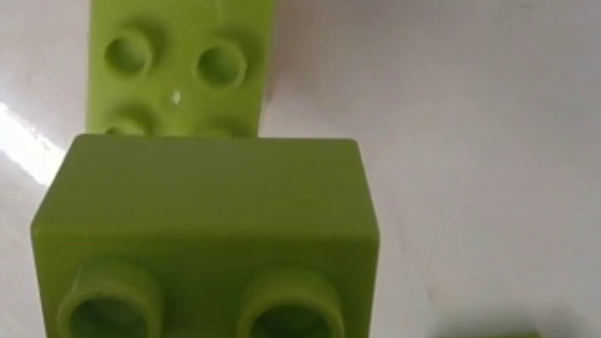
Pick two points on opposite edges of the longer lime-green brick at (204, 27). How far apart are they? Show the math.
True size ≈ 3.2 cm
Edge pixels: (90, 19), (271, 33)
Apparent size = sqrt((271 - 90)^2 + (33 - 19)^2) = 182 px
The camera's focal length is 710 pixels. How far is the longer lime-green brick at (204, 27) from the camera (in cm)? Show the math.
Depth = focal length * true size / apparent size = 710 * 3.2 / 182 = 12.5 cm
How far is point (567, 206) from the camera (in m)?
0.181
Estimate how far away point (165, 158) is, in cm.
7.8
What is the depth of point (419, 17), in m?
0.171
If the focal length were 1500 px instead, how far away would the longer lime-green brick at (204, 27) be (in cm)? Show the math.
Depth = focal length * true size / apparent size = 1500 * 3.2 / 182 = 26.4 cm
